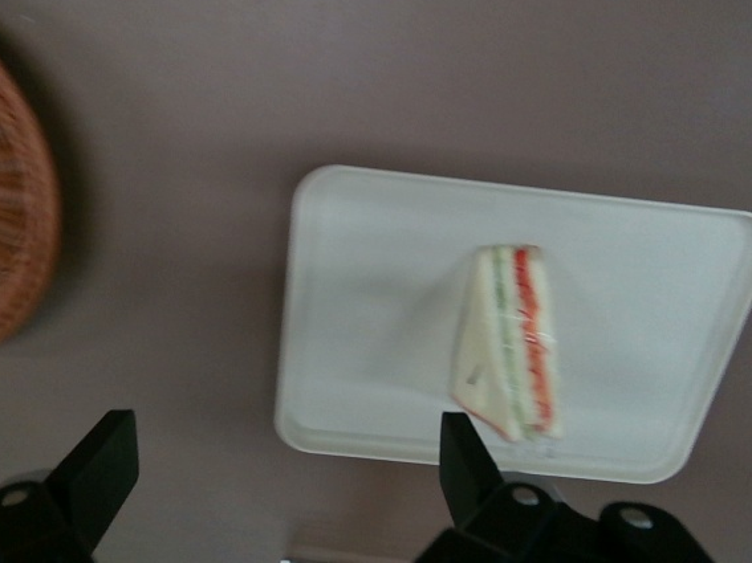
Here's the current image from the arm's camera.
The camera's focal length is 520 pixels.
If the image were flipped top to bottom before planning, on which side, right or left, would the sandwich appear?
right
Would turning the camera to the left make the sandwich drift toward the edge of the frame?
yes
